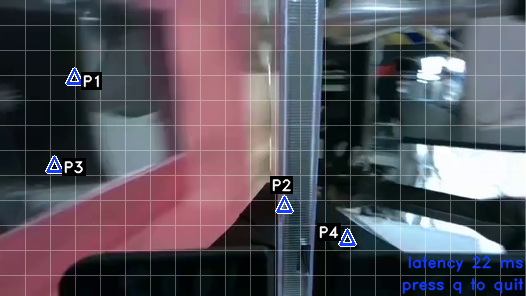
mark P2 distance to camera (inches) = 2.7
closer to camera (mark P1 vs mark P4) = mark P4
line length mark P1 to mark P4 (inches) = 7.7
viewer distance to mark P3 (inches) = 6.6
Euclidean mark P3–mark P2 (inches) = 6.7
